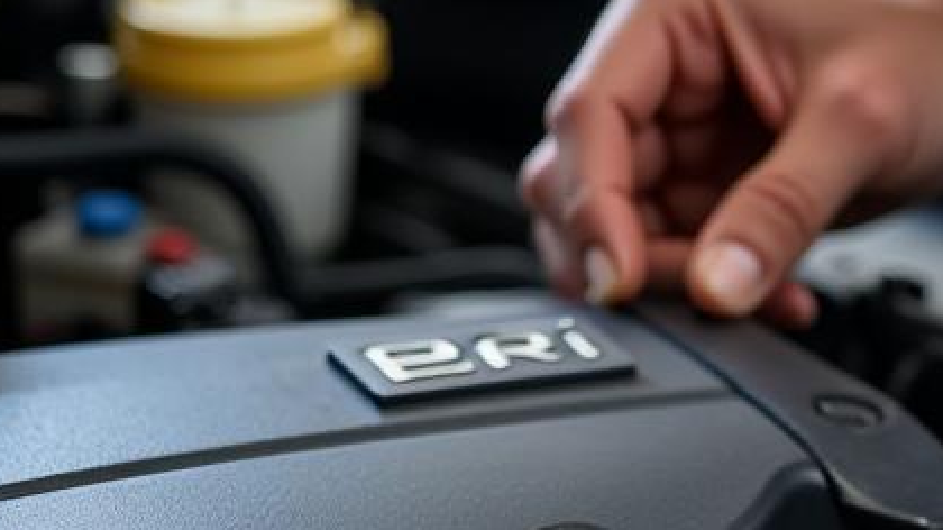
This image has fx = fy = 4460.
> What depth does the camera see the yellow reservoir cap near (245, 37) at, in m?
Roughly 1.189 m from the viewpoint.
